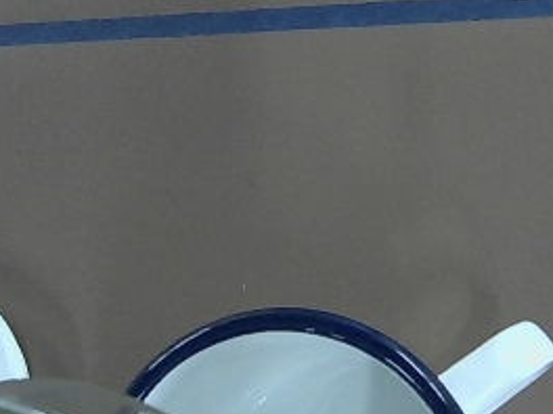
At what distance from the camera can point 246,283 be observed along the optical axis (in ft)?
1.207

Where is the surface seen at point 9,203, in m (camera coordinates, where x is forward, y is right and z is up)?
(0.406, -0.111, 0.001)

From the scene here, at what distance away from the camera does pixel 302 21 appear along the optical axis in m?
0.381

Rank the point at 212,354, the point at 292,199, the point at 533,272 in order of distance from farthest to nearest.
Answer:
the point at 292,199 > the point at 533,272 > the point at 212,354

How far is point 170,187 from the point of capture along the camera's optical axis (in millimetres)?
385

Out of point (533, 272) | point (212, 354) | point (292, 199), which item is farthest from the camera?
point (292, 199)

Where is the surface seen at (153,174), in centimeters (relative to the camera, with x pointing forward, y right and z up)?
(38.8, -4.9, 1.3)

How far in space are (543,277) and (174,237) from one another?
0.140 m

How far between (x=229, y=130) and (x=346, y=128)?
0.047m

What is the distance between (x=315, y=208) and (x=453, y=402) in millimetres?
128

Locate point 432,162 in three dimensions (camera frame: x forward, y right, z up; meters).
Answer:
(0.356, 0.057, 0.016)

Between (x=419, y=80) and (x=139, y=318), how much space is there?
0.141 meters

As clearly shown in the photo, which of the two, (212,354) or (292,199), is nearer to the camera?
(212,354)

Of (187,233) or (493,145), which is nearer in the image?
(493,145)

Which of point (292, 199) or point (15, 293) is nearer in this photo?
point (292, 199)

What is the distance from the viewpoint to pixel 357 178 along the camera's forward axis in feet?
1.190

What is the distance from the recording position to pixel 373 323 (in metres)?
0.351

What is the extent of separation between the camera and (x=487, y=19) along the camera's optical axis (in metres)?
0.360

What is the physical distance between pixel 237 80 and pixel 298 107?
28 millimetres

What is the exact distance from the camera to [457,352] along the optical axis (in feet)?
1.115

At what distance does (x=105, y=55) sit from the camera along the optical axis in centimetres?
40.5

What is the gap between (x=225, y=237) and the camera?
0.374m

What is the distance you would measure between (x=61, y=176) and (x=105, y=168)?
20mm
